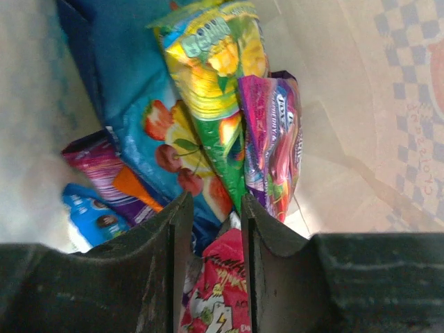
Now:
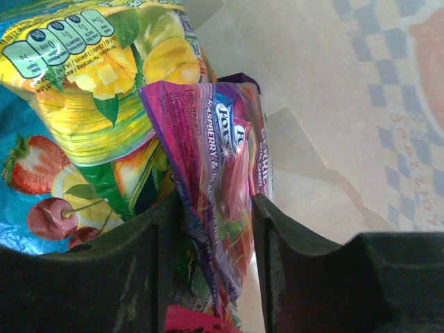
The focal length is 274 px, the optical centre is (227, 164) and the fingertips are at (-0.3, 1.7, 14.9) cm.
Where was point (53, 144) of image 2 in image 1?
[165, 108]
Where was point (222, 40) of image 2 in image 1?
[273, 42]
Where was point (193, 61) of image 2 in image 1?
[263, 57]
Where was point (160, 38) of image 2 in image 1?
[249, 38]
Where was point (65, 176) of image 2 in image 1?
[172, 131]
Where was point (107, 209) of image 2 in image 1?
[197, 159]
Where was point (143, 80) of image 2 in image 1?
[241, 66]
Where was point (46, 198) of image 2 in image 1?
[162, 144]
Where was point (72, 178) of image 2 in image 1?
[175, 133]
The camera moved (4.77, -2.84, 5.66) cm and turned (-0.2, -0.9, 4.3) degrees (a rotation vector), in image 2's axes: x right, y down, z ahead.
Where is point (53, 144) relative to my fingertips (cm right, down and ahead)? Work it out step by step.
Match in image 1: (165, 108)
Lens distortion: small
Corrected for the turn = (165, 108) rotated by (0.2, 0.9, -4.3) degrees = (165, 112)
Parallax in x = 165 - 53 = 112 px
Pixels from centre = 165 - 227 = -62 px
Depth = (focal length * move right - pixels from centre * move ahead) / parallax = (274 * 4.77 - (-62) * 5.66) / 112 = (1306.98 - (-350.92)) / 112 = 1657.9 / 112 = 14.8 cm
Right of the camera = (x - centre x) * depth / focal length = (53 - 227) * 14.8 / 274 = -9.4 cm
Down from the camera = (y - centre y) * depth / focal length = (144 - 164) * 14.8 / 274 = -1.1 cm
Offset = (right, down, depth) - fingertips = (-9.4, -1.1, 14.8) - (-0.3, 1.7, 14.9) = (-9.1, -2.8, -0.1) cm
Is that point where the fingertips would close? no
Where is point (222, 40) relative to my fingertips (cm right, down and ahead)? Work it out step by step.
Match in image 1: (273, 42)
Lens distortion: small
Corrected for the turn = (273, 42) rotated by (0.2, 0.9, -4.3) degrees = (268, 37)
Parallax in x = 268 - 222 = 46 px
Pixels from centre = 268 - 227 = 41 px
Depth = (focal length * move right - pixels from centre * move ahead) / parallax = (274 * 4.77 - 41 * 5.66) / 46 = (1306.98 - 232.06) / 46 = 1074.92 / 46 = 23.4 cm
Right of the camera = (x - centre x) * depth / focal length = (222 - 227) * 23.4 / 274 = -0.4 cm
Down from the camera = (y - centre y) * depth / focal length = (40 - 164) * 23.4 / 274 = -10.6 cm
Offset = (right, down, depth) - fingertips = (-0.4, -10.6, 23.4) - (-0.3, 1.7, 14.9) = (-0.1, -12.3, 8.5) cm
Is that point where the fingertips would close? no
